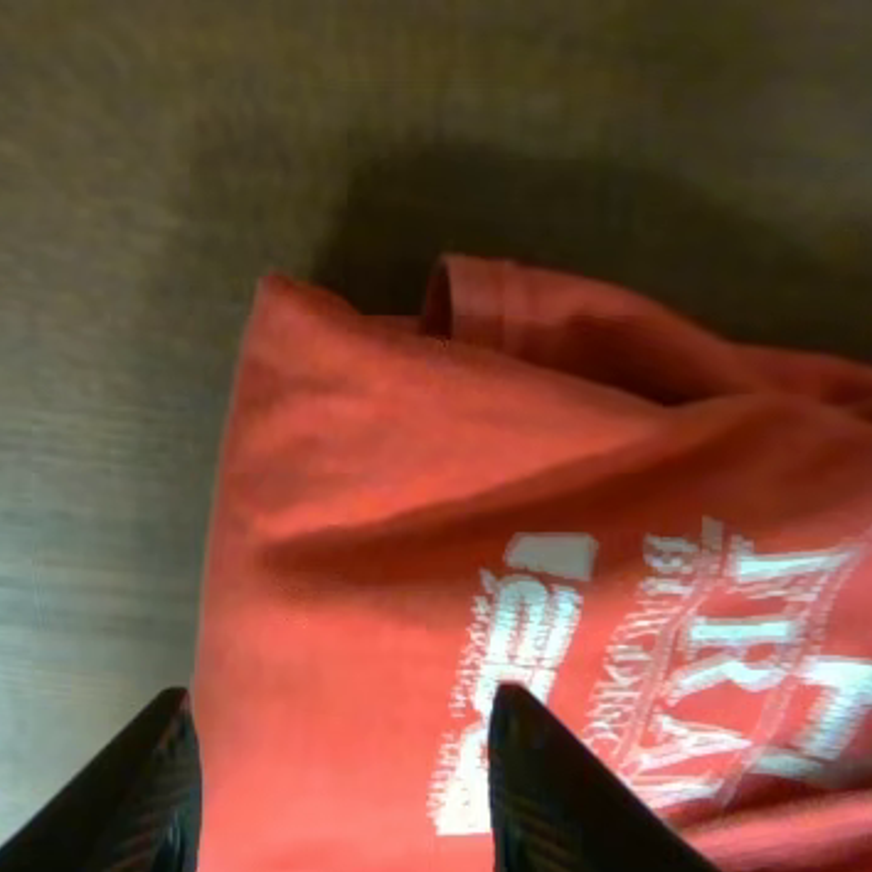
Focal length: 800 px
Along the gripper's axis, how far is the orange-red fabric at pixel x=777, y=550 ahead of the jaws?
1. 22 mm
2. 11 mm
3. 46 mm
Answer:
3
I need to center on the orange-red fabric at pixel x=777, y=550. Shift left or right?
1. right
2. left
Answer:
1
